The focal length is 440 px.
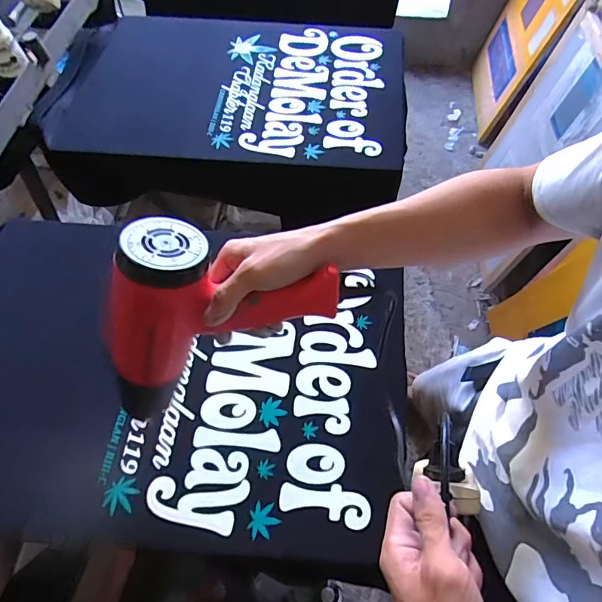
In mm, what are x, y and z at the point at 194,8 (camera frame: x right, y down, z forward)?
(-268, -745, 1071)

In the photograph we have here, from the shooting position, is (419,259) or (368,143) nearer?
(419,259)

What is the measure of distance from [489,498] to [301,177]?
22.32 inches

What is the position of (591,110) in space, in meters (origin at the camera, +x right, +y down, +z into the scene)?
(0.778, -0.510, 1.051)

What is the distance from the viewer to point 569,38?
47.23 inches

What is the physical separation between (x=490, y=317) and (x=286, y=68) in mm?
1025

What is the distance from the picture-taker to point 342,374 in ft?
1.885

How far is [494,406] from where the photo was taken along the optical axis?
1.611ft

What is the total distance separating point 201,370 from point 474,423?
1.135ft

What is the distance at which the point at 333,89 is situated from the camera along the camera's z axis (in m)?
0.797

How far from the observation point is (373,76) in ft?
2.655

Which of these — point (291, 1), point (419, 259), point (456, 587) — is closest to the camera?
point (456, 587)

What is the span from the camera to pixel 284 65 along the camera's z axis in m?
0.839

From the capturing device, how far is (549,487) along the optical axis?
0.359 meters

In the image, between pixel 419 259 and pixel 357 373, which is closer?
pixel 419 259

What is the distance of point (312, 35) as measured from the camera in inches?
34.21

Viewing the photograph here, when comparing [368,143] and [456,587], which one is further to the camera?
[368,143]

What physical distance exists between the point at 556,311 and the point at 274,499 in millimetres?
915

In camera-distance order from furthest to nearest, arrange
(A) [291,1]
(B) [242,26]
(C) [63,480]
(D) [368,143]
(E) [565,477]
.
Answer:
(A) [291,1], (B) [242,26], (C) [63,480], (D) [368,143], (E) [565,477]

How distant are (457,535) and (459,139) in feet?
6.470

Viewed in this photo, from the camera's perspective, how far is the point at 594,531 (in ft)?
0.933

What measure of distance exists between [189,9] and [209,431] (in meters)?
1.045

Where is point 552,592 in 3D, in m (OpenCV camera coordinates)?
(0.200, 0.228, 0.349)
